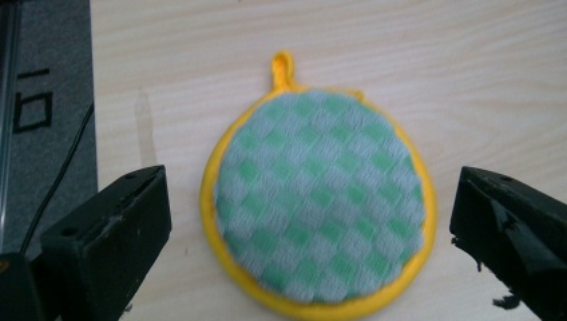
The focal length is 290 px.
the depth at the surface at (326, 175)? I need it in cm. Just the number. 14.4
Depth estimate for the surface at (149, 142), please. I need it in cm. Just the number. 18.1
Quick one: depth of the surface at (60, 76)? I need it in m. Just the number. 0.997
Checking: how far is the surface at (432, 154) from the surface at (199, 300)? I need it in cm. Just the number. 15.8
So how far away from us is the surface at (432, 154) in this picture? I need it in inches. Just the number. 6.9
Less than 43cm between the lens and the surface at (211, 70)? Yep.
